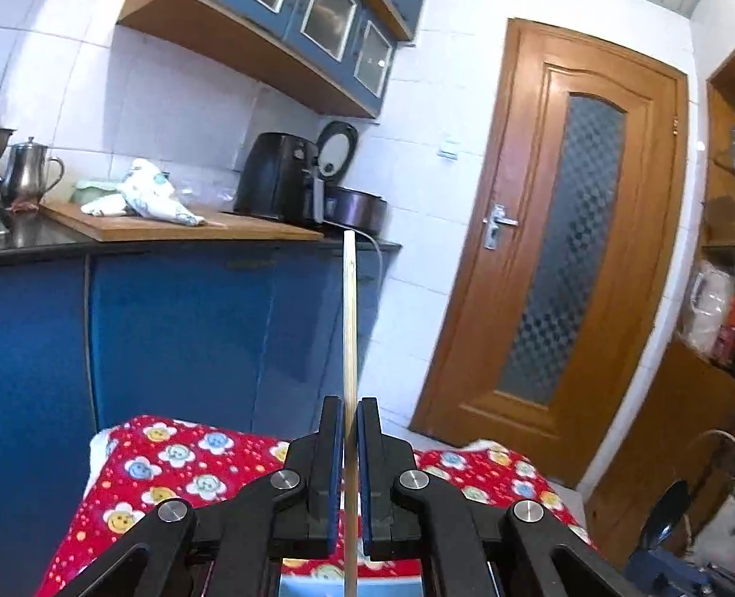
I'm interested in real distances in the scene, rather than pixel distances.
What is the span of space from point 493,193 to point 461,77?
1.787 ft

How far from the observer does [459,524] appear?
0.206 feet

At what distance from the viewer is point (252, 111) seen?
1.20 m

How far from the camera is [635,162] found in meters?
1.09

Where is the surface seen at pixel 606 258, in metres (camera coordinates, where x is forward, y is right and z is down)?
(1.196, 0.929, -0.165)

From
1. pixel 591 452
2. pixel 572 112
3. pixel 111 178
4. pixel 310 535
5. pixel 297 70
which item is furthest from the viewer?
pixel 591 452

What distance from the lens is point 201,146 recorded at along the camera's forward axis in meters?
1.06

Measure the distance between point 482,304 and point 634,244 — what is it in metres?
0.69

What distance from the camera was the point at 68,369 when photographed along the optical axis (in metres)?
0.40

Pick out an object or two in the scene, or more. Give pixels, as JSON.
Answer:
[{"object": "upright wooden chopstick", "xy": [350, 323]}]

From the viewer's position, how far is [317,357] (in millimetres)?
1187

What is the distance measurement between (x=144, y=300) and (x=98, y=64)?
28.26 inches

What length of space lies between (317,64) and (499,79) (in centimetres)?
76.9

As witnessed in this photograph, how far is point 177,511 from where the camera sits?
62 mm

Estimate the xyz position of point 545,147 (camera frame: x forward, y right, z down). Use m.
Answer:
(1.221, 0.699, -0.593)

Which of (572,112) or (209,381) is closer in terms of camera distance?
(209,381)

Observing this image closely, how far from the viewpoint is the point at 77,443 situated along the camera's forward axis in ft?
1.41

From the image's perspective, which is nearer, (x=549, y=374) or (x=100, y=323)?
(x=100, y=323)
